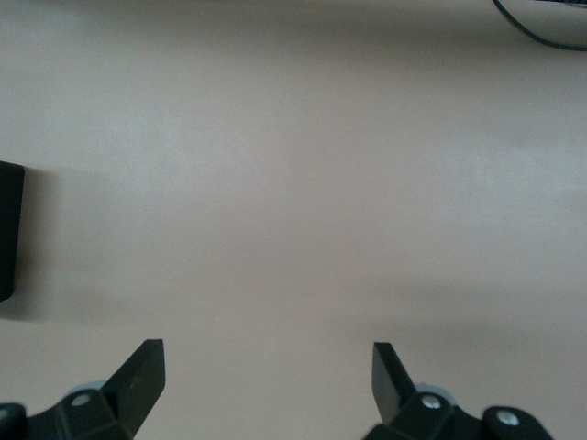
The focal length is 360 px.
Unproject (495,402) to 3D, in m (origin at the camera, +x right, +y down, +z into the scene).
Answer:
(0.330, 0.299, 0.579)

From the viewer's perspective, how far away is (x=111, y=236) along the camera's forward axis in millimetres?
579

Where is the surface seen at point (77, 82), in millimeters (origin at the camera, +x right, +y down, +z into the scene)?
(-352, -224, 567)

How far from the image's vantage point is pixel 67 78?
567 millimetres

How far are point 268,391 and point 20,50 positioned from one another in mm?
684

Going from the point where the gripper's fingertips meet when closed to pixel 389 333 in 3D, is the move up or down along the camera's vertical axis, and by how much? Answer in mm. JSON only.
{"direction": "down", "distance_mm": 123}

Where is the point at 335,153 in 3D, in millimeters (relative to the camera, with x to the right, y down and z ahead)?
(63, -108, 564)

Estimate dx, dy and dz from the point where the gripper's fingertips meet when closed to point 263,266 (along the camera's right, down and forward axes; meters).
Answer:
(-0.041, 0.013, 0.412)

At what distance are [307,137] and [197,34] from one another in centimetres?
23.9

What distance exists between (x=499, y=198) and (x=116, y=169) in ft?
2.02

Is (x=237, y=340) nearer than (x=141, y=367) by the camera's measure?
No

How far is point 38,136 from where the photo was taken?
572 mm

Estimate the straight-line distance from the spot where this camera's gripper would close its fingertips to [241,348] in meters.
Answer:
0.45

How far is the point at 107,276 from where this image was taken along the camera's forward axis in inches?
22.93

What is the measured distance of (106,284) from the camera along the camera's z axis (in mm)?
583

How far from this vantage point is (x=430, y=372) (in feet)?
1.90

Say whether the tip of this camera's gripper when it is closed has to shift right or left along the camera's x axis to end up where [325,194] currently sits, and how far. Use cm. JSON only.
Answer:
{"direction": "right", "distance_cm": 5.8}

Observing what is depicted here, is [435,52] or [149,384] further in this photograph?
[435,52]

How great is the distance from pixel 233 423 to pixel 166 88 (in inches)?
22.17

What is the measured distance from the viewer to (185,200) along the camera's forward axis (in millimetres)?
573

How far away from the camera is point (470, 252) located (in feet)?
1.86

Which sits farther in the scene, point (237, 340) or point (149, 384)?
point (237, 340)

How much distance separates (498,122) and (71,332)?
0.78 meters

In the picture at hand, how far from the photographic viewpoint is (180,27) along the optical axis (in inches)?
22.01

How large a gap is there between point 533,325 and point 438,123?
0.36 metres
